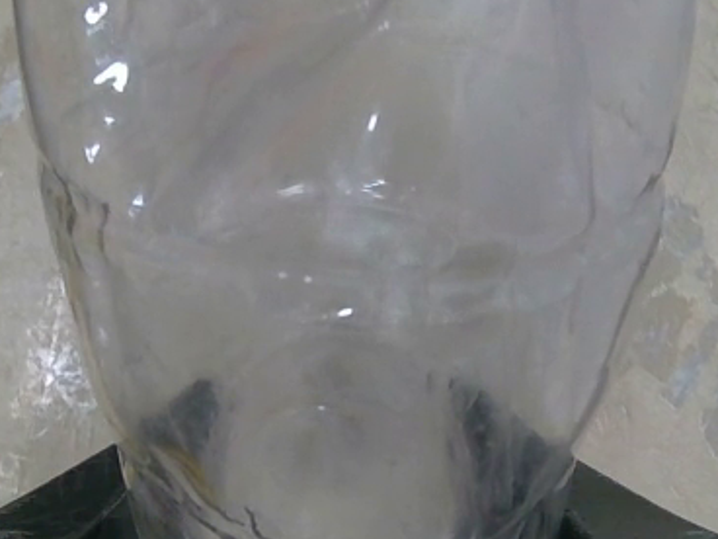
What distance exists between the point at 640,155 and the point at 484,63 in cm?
6.1

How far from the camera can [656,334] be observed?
260 mm

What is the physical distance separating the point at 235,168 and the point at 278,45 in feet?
0.135

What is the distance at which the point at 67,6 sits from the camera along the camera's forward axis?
23.7 cm

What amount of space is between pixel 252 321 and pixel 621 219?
0.417 ft

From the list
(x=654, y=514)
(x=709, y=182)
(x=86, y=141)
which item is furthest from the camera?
(x=709, y=182)

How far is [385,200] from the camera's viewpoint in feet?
0.825

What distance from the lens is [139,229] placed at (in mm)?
242

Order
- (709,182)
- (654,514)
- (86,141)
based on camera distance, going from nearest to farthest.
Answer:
(654,514), (86,141), (709,182)

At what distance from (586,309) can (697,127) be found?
71mm

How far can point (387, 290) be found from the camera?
0.250m

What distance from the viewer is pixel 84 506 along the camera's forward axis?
85mm

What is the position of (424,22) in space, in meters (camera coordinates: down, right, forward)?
(-0.079, 0.021, 0.251)

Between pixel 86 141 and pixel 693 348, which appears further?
pixel 693 348

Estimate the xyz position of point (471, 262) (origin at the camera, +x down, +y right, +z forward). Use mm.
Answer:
(-2, 37, 254)

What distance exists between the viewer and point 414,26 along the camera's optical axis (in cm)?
25.1

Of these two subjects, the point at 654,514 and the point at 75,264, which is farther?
the point at 75,264

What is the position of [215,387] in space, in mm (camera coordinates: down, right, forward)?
(38, -46, 244)

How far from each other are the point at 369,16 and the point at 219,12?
0.156 feet

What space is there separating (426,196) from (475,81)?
0.133 feet

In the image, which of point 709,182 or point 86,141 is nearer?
point 86,141

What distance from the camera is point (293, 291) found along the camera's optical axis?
24.8 cm

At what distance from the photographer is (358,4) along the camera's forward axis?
0.249 m
